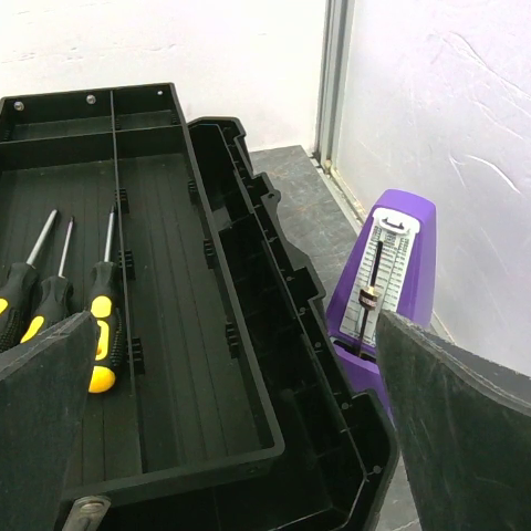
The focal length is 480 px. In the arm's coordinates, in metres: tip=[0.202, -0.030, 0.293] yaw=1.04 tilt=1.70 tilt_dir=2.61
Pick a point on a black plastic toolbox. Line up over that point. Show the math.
Black plastic toolbox: at (86, 152)
Where the gripper would land: (246, 457)
Offset right in the image ≈ -0.126 m
Offset up in the image ≈ 0.246 m
Image right, in the arm's axes = (cos(yaw), sin(yaw)) = (cos(1.04), sin(1.04)) = (0.506, 0.862)
Image up, in the arm's axes = (-sin(yaw), cos(yaw)) = (-0.862, 0.506)
Move = offset right × image right + offset up × image up = -0.126 × (0.506, 0.862) + 0.246 × (-0.862, 0.506) = (-0.276, 0.016) m
Goal = tip + move = (0.202, -0.030) + (-0.276, 0.016) = (-0.074, -0.014) m
Distance to move = √((-0.276)² + 0.016²) = 0.276 m
Lined up before moving (within 0.02 m)? 0.276 ≥ 0.02, so no
